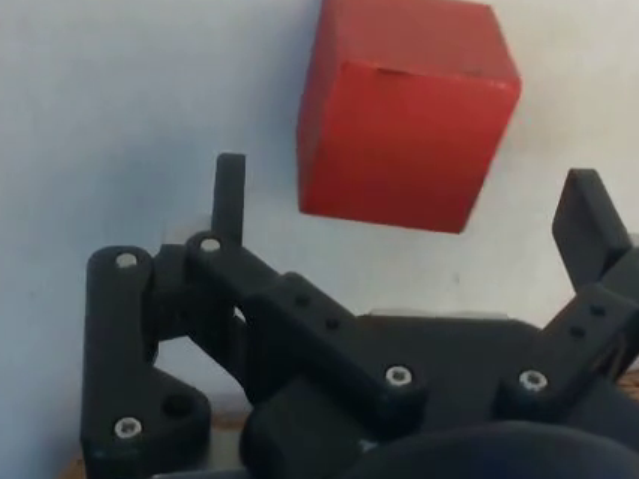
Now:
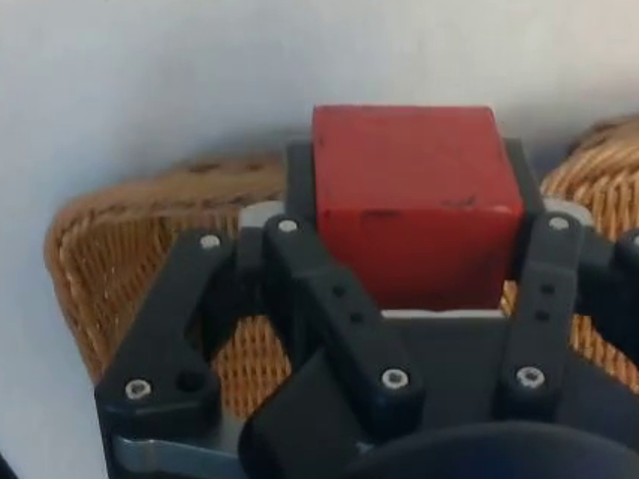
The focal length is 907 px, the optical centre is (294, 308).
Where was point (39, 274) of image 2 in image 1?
out of view
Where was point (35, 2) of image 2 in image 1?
out of view
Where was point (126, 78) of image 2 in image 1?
[53, 359]
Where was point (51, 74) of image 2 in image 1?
out of view
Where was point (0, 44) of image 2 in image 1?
out of view
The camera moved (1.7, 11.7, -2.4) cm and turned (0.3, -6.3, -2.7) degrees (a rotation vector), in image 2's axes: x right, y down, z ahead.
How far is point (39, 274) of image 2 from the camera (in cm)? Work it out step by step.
In image 1: out of view, so can't triangulate
Depth ≈ 47.7 cm
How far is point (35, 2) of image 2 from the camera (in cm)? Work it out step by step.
In image 1: out of view, so can't triangulate
Depth ≈ 37.4 cm
